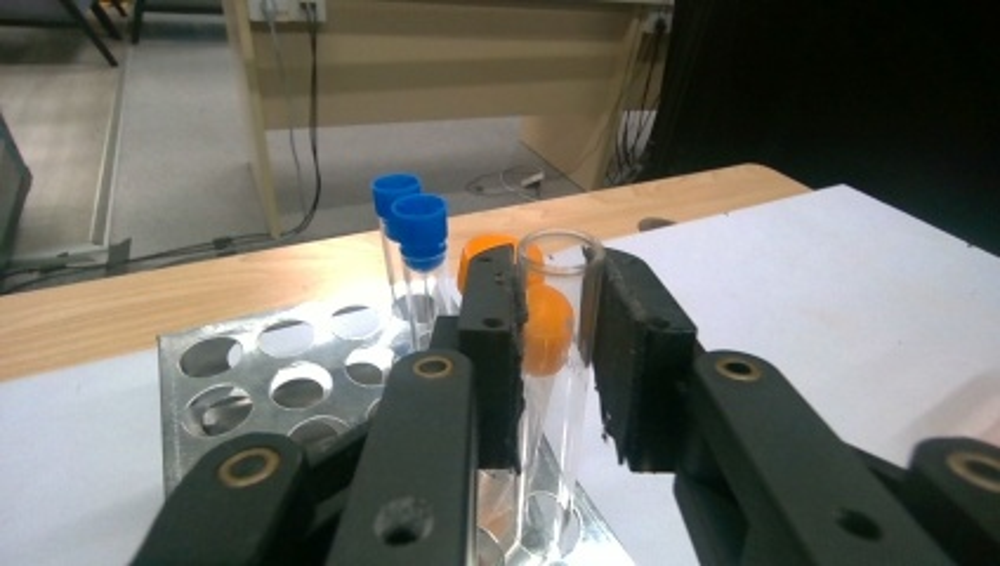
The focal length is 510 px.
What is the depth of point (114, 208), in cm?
155.6
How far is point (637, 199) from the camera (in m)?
0.510
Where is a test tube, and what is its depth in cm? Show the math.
Pixel: (418, 208)
Opposite edges: (404, 272), (446, 268)
Apparent span = √((446 − 404)² + (272 − 268)²) = 42 px
Actual span ≈ 1.4 cm
Depth = focal length × actual span ÷ apparent span = 510 × 1.4 ÷ 42 = 17.0 cm
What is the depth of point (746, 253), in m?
0.409
